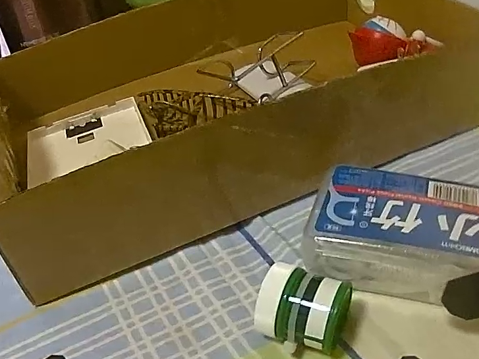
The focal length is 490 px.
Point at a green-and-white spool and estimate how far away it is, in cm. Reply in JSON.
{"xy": [300, 308], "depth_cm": 18.7}
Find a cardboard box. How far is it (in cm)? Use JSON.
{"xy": [95, 222], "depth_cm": 21.7}
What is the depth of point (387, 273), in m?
0.20
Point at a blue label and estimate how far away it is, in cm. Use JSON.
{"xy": [425, 213], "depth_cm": 20.4}
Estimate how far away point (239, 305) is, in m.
0.22
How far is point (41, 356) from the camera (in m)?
0.21
